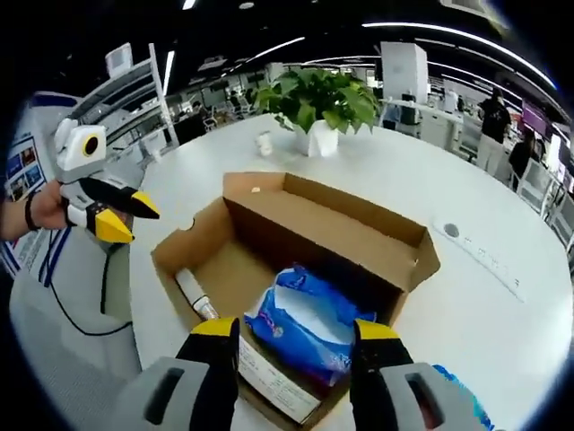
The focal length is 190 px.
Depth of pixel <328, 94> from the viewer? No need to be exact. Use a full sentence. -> From the viewpoint of this photo, pixel <328, 94> is 0.41 m away.
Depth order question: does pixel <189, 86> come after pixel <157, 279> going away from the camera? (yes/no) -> yes
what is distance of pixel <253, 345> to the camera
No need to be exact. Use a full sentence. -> Measured from the camera, pixel <253, 345> is 0.20 m away.
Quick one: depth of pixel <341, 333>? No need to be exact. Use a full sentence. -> The z-distance from the camera to pixel <341, 333> is 0.16 m.
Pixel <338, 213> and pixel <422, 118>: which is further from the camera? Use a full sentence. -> From the camera's viewpoint, the farther of pixel <338, 213> and pixel <422, 118> is pixel <422, 118>.
